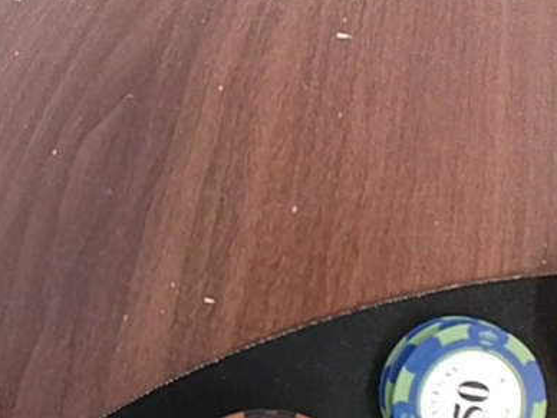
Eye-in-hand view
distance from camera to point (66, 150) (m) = 0.18
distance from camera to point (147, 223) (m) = 0.16
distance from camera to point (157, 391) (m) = 0.13
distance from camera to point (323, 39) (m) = 0.17
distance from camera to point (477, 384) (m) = 0.11
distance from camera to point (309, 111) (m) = 0.16
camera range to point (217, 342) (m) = 0.14
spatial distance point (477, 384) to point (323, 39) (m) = 0.13
